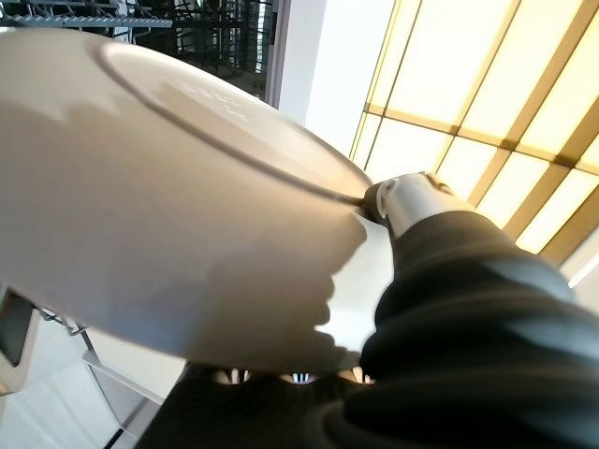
depth of the point at x=103, y=303: 3 inches.
depth to the point at x=345, y=286: 4 inches.
camera range to the point at x=355, y=230: 4 inches.
lens-to-point at x=167, y=296 distance: 3 inches.
the point at x=325, y=253 distance from lens: 4 inches.
sensor-to-point at x=290, y=217 distance: 4 inches.
